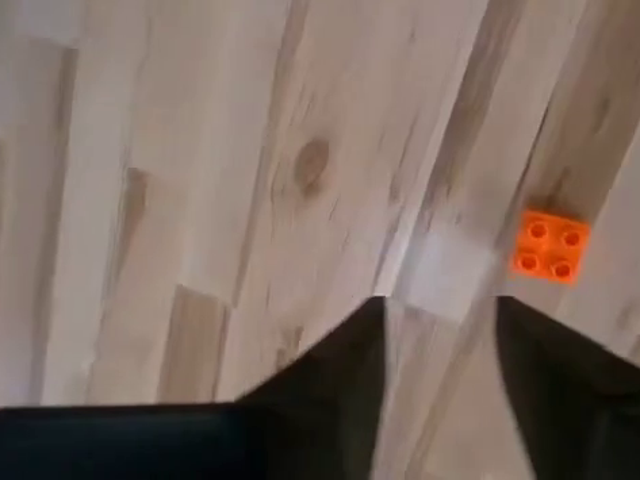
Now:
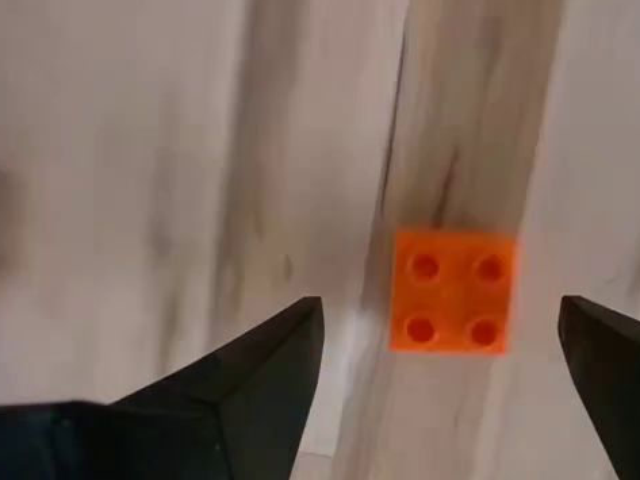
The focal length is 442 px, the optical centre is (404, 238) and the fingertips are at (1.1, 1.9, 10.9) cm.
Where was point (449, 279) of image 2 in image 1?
[549, 239]
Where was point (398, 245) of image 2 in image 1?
[524, 217]
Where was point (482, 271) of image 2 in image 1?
[567, 239]
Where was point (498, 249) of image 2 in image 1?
[579, 229]
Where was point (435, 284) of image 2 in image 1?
[541, 241]
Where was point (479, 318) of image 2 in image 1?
[561, 263]
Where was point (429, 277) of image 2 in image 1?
[539, 236]
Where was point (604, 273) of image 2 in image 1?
out of view
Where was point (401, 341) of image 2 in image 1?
[516, 266]
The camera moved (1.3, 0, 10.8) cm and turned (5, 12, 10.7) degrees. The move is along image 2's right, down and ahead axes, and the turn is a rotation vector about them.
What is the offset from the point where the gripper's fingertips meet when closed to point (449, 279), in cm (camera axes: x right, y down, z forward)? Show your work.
Same point in image 1: (549, 239)
Lens distortion: small
Corrected for the turn = (549, 239) rotated by (-5, -12, -10.7) degrees = (454, 259)
Shift in y = 259 - 279 = -20 px
Pixels from centre = 259 - 238 = 21 px
Depth = (focal length · move down - pixels from centre · move ahead) / shift = (442 · 0 - 21 · 10.8) / (-20) = (0 - 226.8) / (-20) = -226.8 / (-20) = 11.3 cm
Right of the camera = (x - centre x) · depth / focal length = (449 - 404) · 11.3 / 442 = 1.2 cm
Down from the camera = (y - centre y) · depth / focal length = (279 - 238) · 11.3 / 442 = 1.0 cm
Offset = (right, down, depth) - fingertips = (1.2, 1.0, 11.3) - (1.1, 1.9, 10.9) = (0.1, -0.9, 0.4) cm
Between the fingers? maybe
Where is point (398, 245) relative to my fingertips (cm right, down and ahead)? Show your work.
Same point in image 1: (524, 217)
Lens distortion: small
Corrected for the turn = (524, 217) rotated by (-5, -12, -10.7) degrees = (427, 243)
Shift in x = 427 - 398 = 29 px
Pixels from centre = 427 - 404 = 23 px
Depth = (focal length · move right - pixels from centre · move ahead) / shift = (442 · 1.3 - 23 · 10.8) / 29 = (574.6 - 248.4) / 29 = 326.2 / 29 = 11.2 cm
Right of the camera = (x - centre x) · depth / focal length = (398 - 404) · 11.2 / 442 = -0.2 cm
Down from the camera = (y - centre y) · depth / focal length = (245 - 238) · 11.2 / 442 = 0.2 cm
Offset = (right, down, depth) - fingertips = (-0.2, 0.2, 11.2) - (1.1, 1.9, 10.9) = (-1.3, -1.7, 0.3) cm
Between the fingers? maybe
